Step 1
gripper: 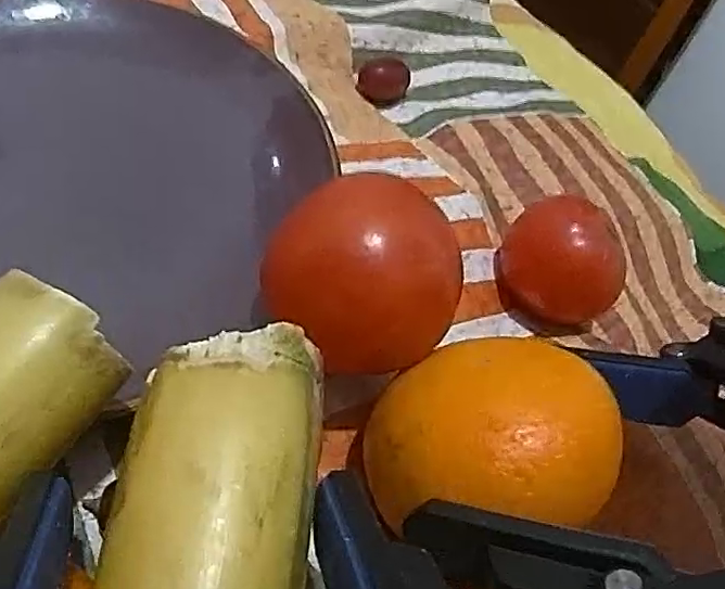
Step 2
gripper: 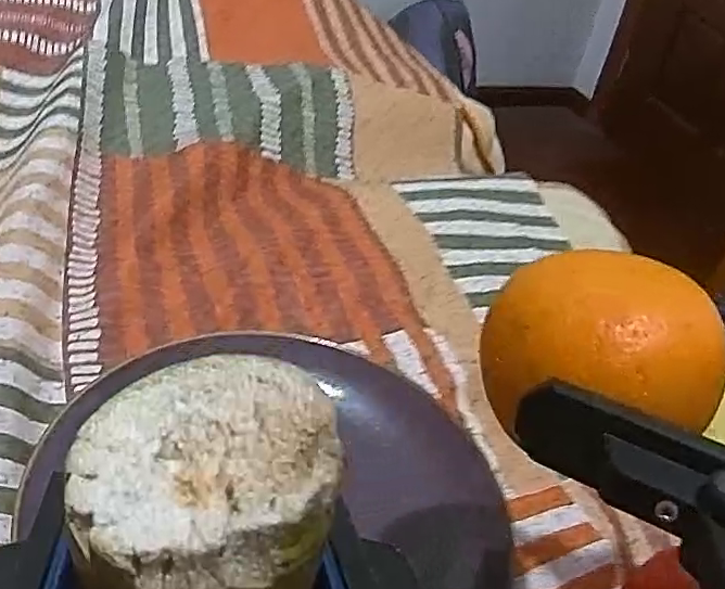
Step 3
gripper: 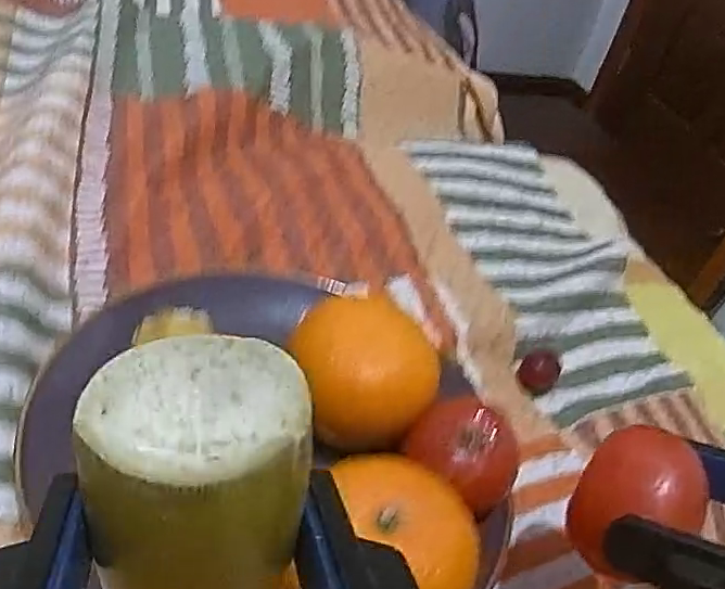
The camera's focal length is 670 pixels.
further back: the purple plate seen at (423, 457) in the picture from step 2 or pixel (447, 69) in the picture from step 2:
Pixel (447, 69) in the picture from step 2
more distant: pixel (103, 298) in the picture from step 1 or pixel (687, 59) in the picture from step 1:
Pixel (687, 59) in the picture from step 1
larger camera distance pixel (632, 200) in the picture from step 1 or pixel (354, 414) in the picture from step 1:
Pixel (632, 200) in the picture from step 1
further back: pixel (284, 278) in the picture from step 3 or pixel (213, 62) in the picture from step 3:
Pixel (213, 62) in the picture from step 3
